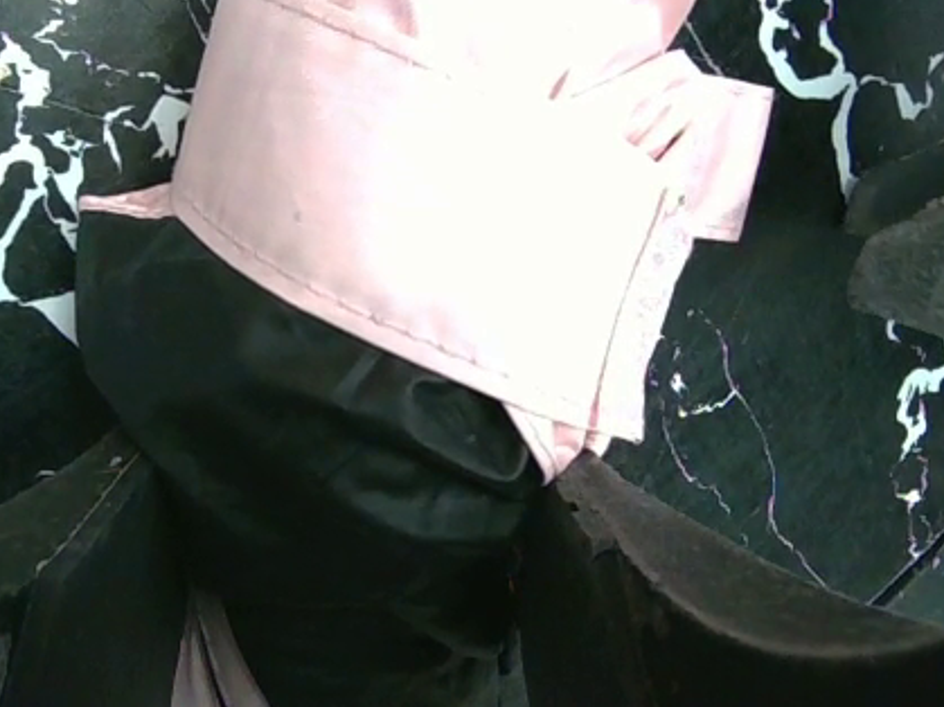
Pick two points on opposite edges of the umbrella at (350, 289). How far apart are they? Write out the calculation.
True span ~ 7.1 cm
Endpoints: (144, 189), (640, 431)
Apparent span = sqrt((640 - 144)**2 + (431 - 189)**2) = 552 px
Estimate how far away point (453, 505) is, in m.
0.106
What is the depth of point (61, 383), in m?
0.143
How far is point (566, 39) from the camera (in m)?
0.104
